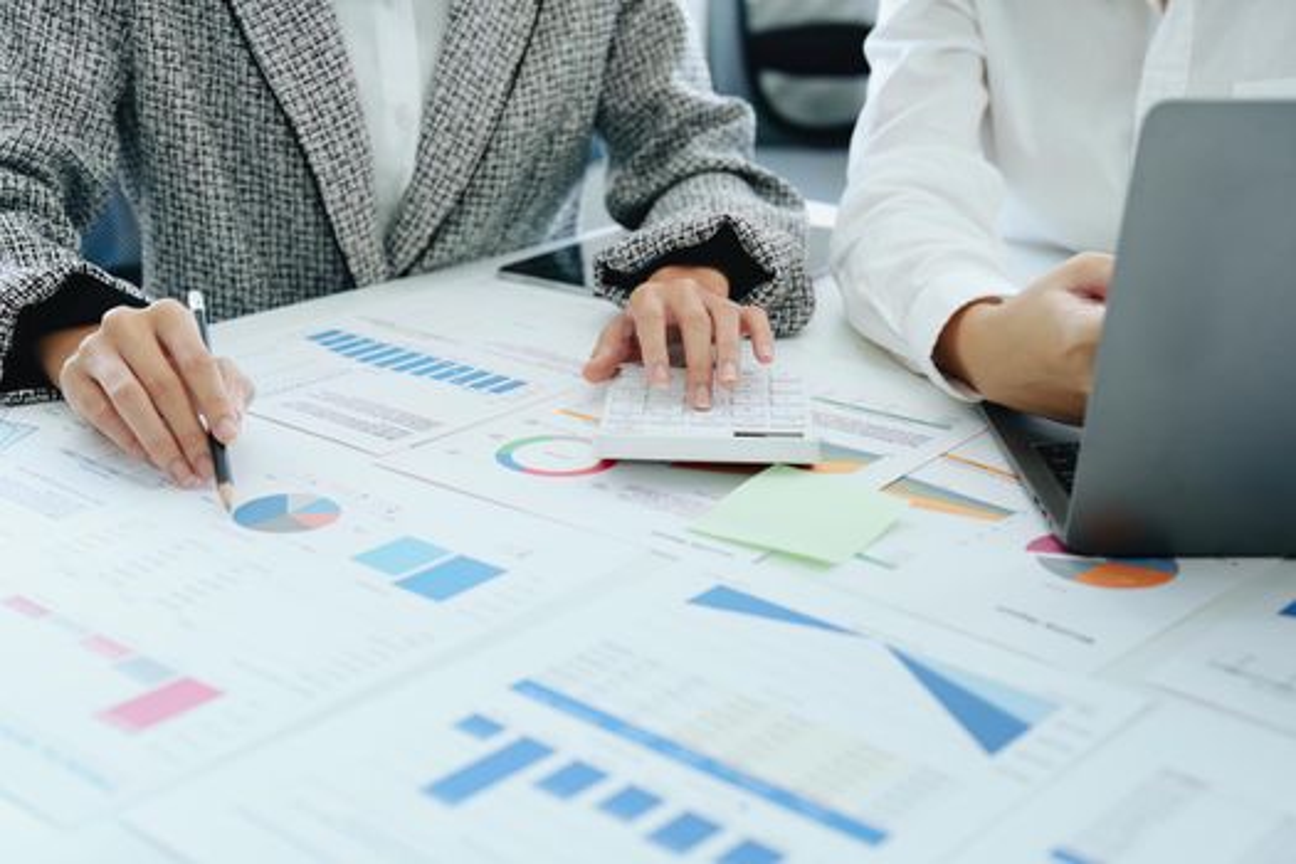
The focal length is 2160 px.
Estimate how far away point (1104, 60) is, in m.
1.316
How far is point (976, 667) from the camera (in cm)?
85.9
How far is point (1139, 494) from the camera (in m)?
0.928
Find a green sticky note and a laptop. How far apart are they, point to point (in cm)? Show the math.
Green sticky note: at (803, 514), depth ≈ 98.0 cm
Laptop: at (1188, 354), depth ≈ 89.8 cm
Difference across the image ≈ 16.9 cm
Depth difference = 98.0 − 89.8 = 8.2 cm
Total distance = √(difference across the image² + depth difference²) = √(16.9² + 8.2²) = 18.8 cm
